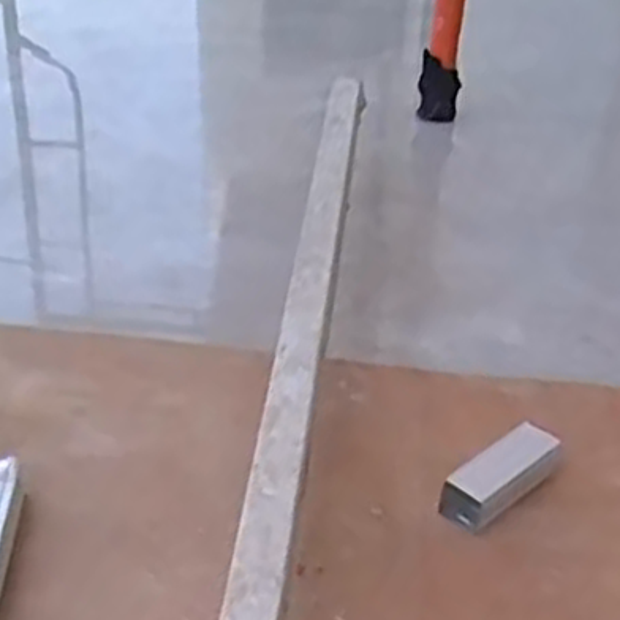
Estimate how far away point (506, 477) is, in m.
0.84
